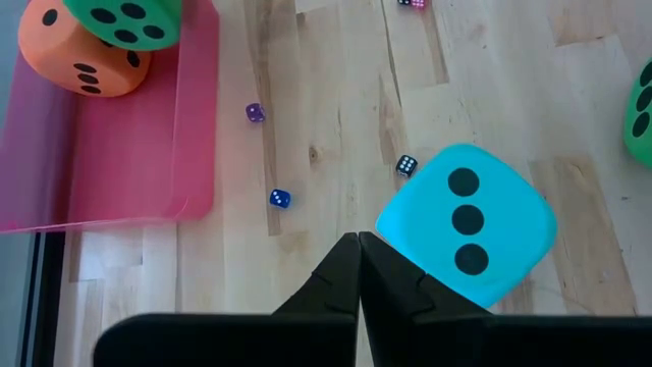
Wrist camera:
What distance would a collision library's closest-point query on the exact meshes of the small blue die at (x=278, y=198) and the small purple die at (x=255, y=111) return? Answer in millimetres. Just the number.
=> 72
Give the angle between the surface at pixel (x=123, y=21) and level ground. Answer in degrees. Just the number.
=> 80
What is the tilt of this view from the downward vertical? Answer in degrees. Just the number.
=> 19
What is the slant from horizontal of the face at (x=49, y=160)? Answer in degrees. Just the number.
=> 77
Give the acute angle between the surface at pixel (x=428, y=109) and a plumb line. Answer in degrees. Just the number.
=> 90
